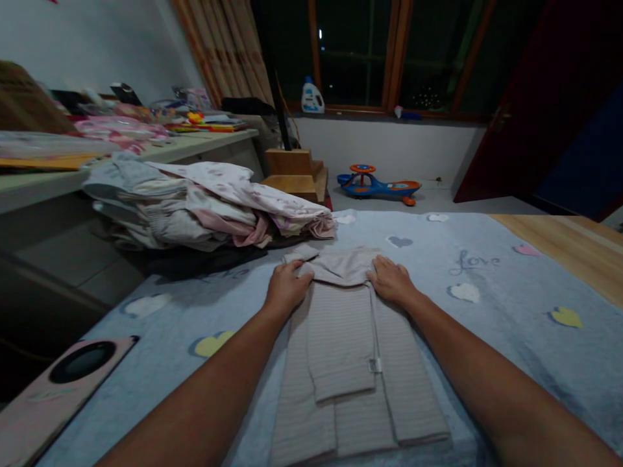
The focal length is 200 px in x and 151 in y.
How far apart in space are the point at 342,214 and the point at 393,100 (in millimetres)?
1847

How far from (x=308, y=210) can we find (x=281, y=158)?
567 millimetres

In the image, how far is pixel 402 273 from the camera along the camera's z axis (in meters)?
0.412

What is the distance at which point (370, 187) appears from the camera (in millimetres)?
1919

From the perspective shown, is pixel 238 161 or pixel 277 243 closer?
pixel 277 243

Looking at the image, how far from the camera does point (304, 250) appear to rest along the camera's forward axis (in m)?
0.520

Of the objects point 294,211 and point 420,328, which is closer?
point 420,328

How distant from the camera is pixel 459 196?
168.3 centimetres

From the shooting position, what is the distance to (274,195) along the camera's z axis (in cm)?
52.6

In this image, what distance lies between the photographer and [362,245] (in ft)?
1.801

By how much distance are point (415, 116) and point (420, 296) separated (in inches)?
91.11

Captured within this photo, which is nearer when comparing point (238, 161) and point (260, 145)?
point (238, 161)

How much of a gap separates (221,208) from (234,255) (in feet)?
0.494

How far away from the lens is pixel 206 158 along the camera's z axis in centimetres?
88.3

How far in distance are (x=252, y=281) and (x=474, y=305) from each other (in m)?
0.465

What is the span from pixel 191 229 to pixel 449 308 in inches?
19.93

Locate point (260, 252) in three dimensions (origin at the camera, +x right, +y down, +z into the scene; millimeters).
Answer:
(-119, 64, 565)

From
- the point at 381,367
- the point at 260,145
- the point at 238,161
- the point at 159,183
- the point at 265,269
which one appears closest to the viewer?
the point at 381,367

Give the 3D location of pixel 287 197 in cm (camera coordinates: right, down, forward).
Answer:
(-5.3, -11.9, 53.2)

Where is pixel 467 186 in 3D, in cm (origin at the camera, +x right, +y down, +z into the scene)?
(143.8, -59.2, 156.1)

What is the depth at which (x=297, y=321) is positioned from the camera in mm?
370

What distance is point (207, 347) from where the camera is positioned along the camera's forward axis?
0.374 metres

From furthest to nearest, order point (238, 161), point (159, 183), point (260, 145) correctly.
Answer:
point (260, 145)
point (238, 161)
point (159, 183)
